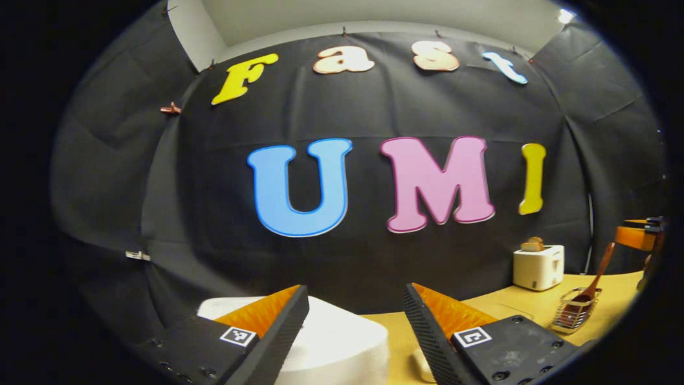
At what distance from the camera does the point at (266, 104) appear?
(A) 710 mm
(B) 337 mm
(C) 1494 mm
(A) 710 mm

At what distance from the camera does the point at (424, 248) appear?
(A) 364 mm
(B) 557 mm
(B) 557 mm

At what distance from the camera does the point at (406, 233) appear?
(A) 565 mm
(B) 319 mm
(A) 565 mm

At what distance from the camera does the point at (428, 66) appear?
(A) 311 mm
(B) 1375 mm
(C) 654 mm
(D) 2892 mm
(C) 654 mm

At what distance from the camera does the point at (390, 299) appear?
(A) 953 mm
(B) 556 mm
(B) 556 mm

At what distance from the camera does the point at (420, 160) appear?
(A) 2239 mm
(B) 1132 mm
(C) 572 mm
(C) 572 mm

